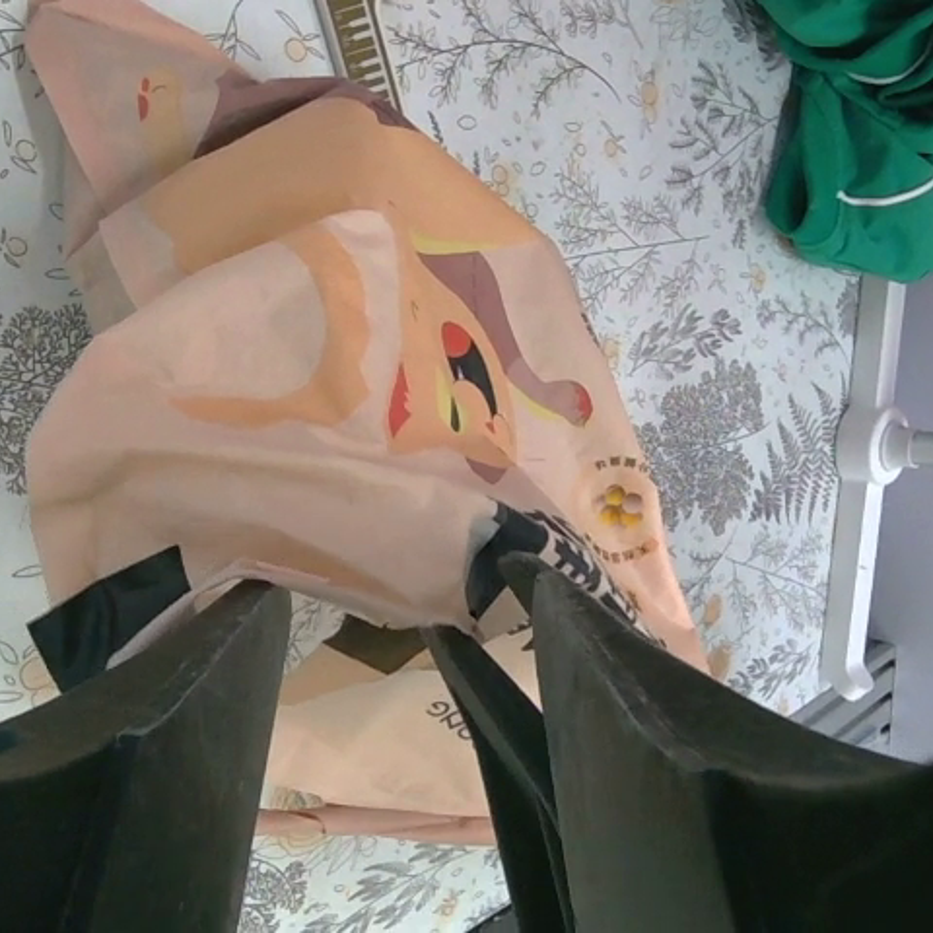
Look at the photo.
the bag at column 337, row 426 sideways correction: Left: 1.6 cm
fingers to the bag forward along the tool axis: 3.5 cm
